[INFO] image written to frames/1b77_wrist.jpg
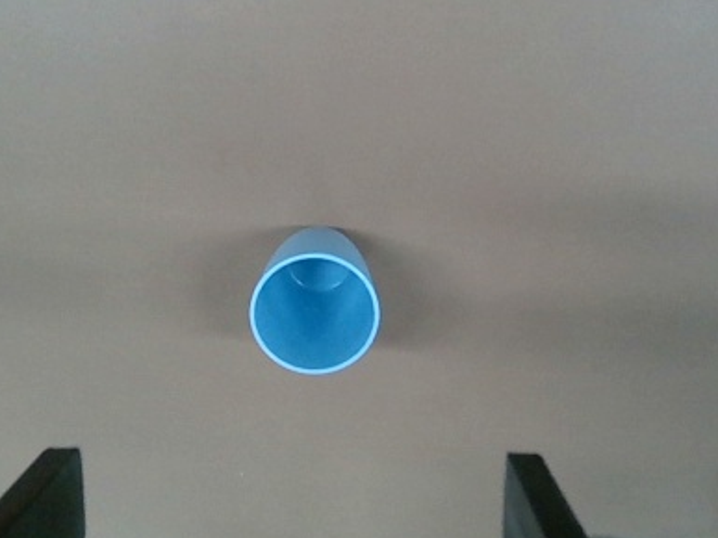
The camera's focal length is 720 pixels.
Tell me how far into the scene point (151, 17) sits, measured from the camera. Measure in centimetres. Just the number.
48.4

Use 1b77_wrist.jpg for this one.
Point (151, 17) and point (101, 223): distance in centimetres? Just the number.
15.8

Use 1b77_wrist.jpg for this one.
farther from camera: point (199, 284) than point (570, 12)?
yep

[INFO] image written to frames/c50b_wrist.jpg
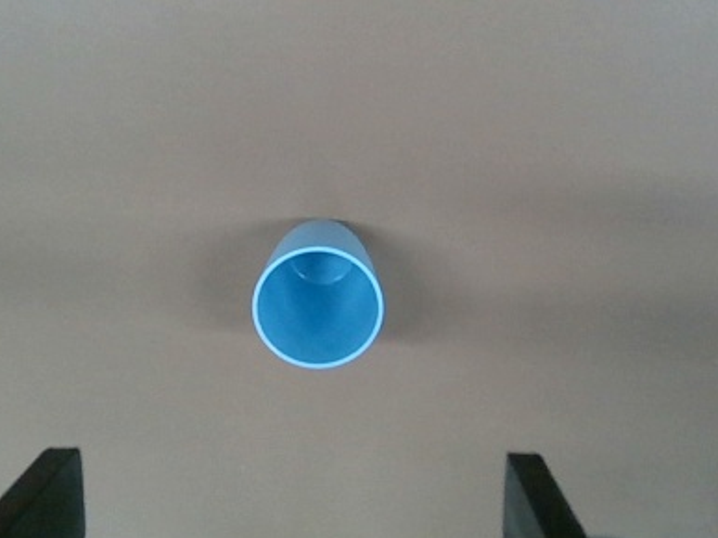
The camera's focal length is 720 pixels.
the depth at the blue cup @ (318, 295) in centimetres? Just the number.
52.1

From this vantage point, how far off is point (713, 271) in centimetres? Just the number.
53.3

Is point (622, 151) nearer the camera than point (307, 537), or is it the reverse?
point (622, 151)

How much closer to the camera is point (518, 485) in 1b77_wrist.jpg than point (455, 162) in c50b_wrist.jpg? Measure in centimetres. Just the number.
37.1

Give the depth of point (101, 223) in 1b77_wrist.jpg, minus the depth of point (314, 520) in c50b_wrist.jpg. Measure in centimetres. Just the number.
-8.3

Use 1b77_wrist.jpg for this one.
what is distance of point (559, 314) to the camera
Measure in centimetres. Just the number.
55.1

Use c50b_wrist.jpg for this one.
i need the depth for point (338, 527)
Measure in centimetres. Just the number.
62.1

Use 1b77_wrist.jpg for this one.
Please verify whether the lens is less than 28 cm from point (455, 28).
nope

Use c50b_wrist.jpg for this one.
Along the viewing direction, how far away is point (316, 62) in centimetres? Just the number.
48.7

